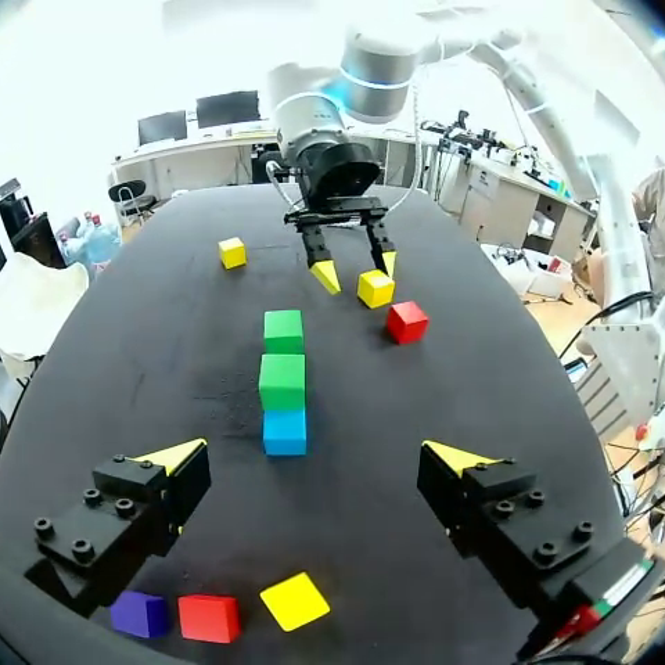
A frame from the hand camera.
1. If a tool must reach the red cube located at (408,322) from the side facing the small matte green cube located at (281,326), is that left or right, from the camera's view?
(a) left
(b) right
a
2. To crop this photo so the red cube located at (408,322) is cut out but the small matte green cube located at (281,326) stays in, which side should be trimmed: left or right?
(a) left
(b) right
b
